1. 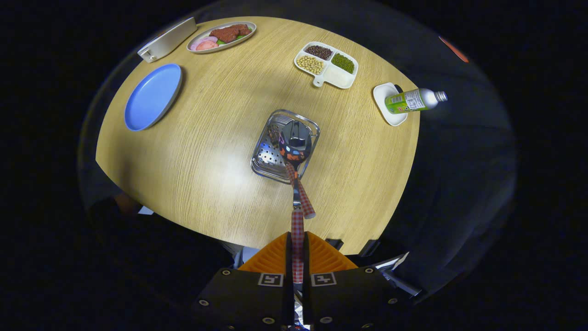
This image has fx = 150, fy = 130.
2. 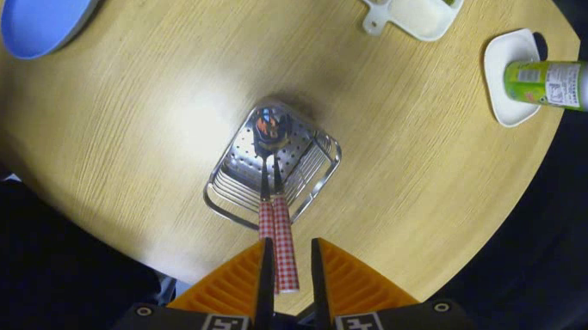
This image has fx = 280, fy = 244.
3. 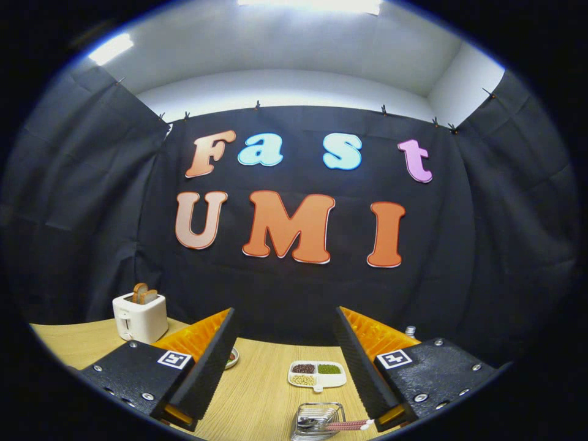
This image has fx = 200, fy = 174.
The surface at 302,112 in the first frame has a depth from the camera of 284 millimeters.
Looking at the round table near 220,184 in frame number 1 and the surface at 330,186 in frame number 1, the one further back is the surface at 330,186 in frame number 1.
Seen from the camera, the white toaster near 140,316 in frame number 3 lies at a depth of 374 millimeters.
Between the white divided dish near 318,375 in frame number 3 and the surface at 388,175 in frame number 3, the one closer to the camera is the white divided dish near 318,375 in frame number 3.
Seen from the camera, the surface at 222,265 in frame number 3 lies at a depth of 831 millimeters.
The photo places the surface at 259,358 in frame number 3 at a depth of 469 millimeters.
